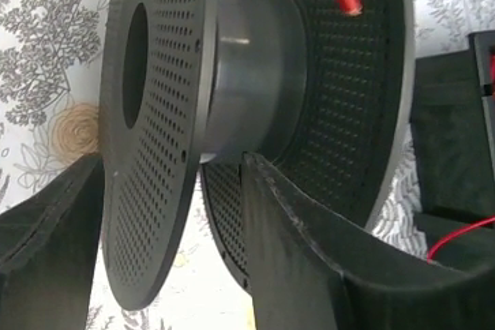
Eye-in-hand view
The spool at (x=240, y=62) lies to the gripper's right.
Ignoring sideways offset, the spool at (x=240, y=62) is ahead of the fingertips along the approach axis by 0.06 metres.
